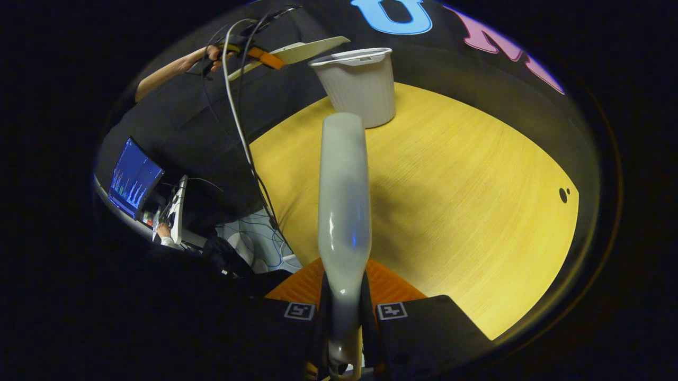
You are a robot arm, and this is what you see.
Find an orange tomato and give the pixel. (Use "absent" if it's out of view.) absent
How far is pixel (273, 135) from pixel (375, 254)? (in cm) A rough figure will do. 59cm.
Give a pixel on the yellow wooden table, and its distance along the optical axis in cm. (Use "absent" if it's out of view.) (450, 185), 28cm
How far back from the lens is the bin? (in cm) A rough figure will do. (Use "absent" if it's out of view.) 30cm.
